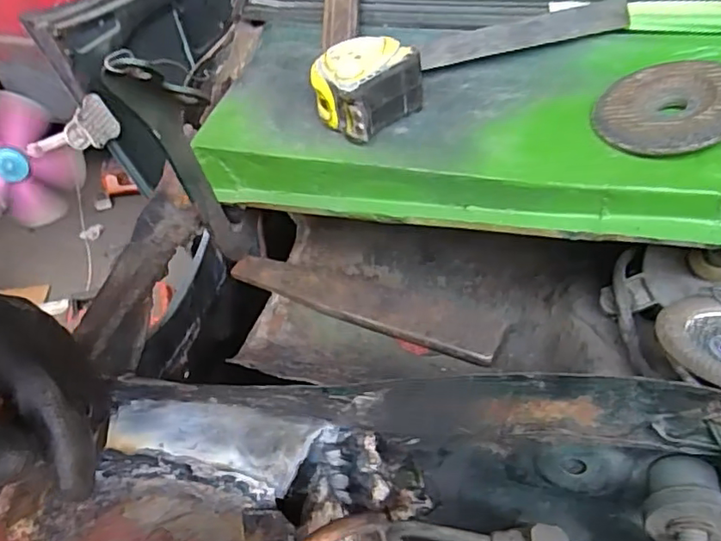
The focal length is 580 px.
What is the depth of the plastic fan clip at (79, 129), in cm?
144.0
